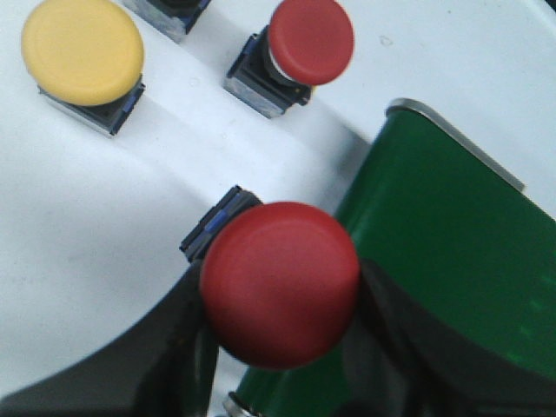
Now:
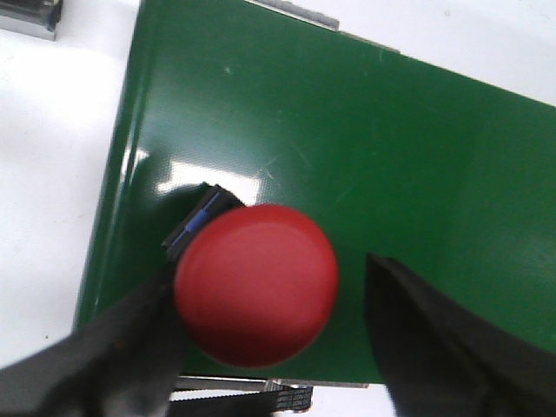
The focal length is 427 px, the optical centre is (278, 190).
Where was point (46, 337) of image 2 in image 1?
hidden
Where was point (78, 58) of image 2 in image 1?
[280, 138]
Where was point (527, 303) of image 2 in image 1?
out of view
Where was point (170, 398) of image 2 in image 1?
on the gripper
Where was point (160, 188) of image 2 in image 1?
hidden
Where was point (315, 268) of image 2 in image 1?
moved
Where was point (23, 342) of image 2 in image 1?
hidden
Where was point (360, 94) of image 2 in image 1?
[528, 251]
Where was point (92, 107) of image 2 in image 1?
[277, 180]
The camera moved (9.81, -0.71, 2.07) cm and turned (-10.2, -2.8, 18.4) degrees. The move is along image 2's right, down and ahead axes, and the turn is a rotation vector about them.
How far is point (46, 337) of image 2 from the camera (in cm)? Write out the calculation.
Match in image 1: hidden, so can't triangulate
Estimated depth ≈ 22.0 cm
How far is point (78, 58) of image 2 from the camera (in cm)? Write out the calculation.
Match in image 1: (280, 138)
Lens distortion: small
Corrected for the turn = (280, 138) rotated by (10.2, 2.8, -18.4) degrees = (271, 58)
Disparity in x = 271 - 78 = 193 px
Pixels from centre = 271 - 278 = -7 px
Depth = (focal length · move right - pixels from centre · move ahead) / disparity = (427 · 9.81 - (-7) · 2.07) / 193 = (4188.87 - (-14.49)) / 193 = 4203.36 / 193 = 21.8 cm
